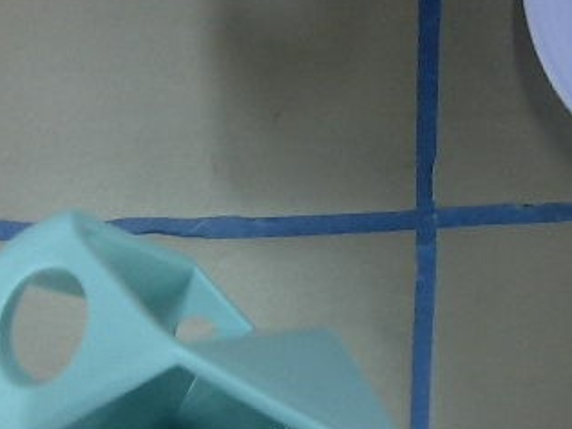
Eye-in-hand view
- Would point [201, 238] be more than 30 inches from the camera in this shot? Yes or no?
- No.
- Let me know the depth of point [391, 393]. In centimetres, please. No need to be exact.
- 42 centimetres.
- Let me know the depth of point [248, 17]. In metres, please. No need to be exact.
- 0.38 metres.
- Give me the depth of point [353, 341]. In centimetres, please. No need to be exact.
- 42 centimetres.
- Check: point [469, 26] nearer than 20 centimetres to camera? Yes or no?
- No.
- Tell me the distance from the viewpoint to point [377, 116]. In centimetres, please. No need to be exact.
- 39 centimetres.
